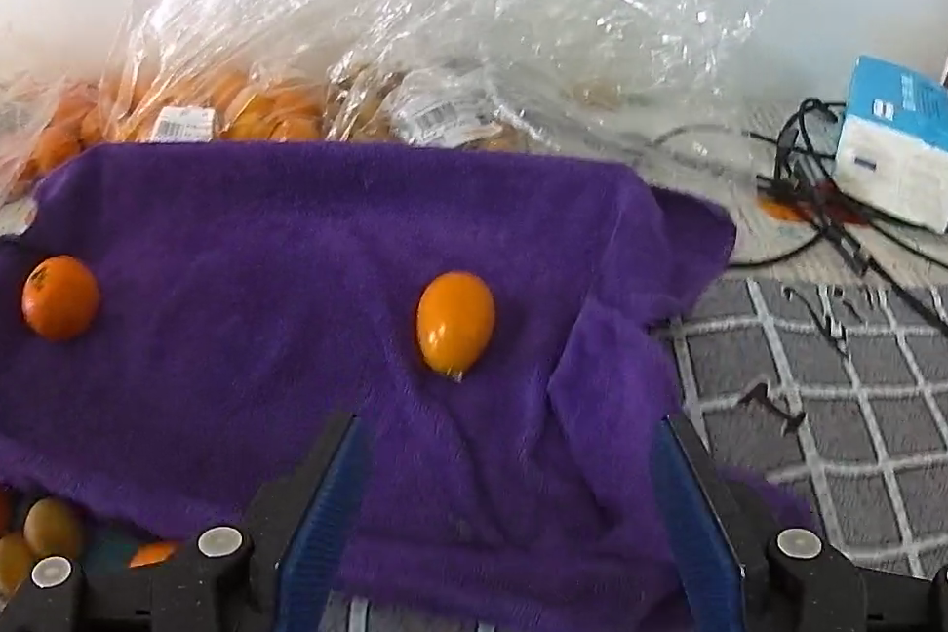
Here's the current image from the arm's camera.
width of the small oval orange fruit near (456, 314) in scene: 31 millimeters
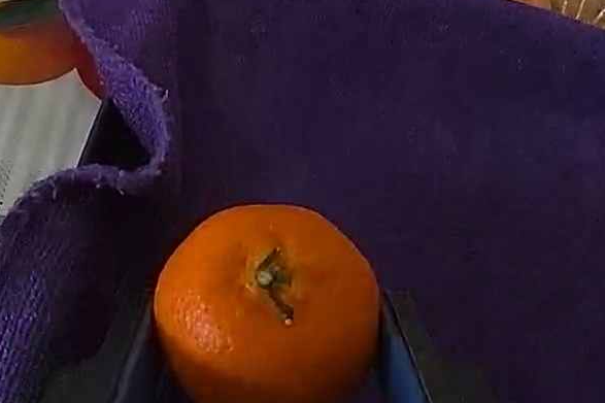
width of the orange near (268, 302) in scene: 39 millimeters
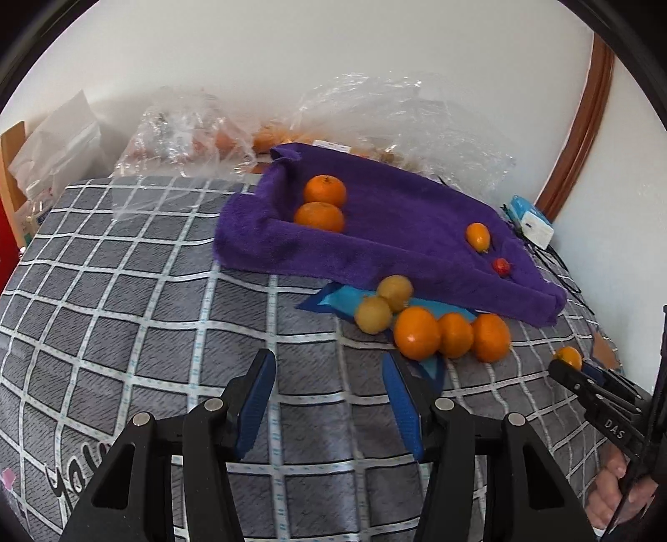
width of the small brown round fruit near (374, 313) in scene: 23 millimeters
